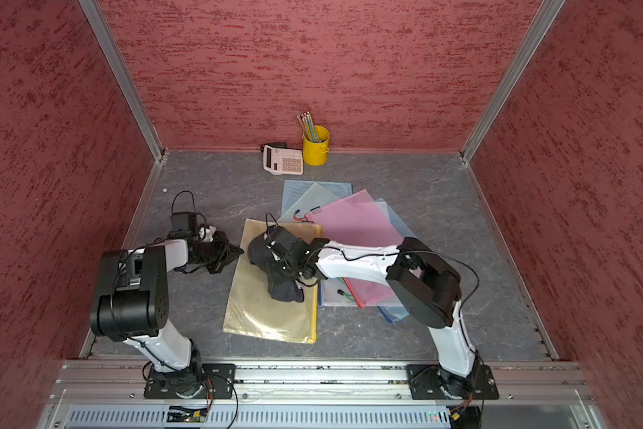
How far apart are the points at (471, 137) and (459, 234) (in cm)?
40.1
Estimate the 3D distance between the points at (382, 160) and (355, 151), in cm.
11.0
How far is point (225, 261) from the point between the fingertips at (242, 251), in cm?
8.3
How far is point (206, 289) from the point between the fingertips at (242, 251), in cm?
14.1
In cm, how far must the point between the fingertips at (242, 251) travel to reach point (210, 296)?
14.6
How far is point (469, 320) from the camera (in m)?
0.852
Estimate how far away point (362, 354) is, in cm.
79.6
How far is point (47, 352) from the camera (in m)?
0.722
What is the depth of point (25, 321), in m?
0.666
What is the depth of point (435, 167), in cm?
119.3
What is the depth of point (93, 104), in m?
0.879
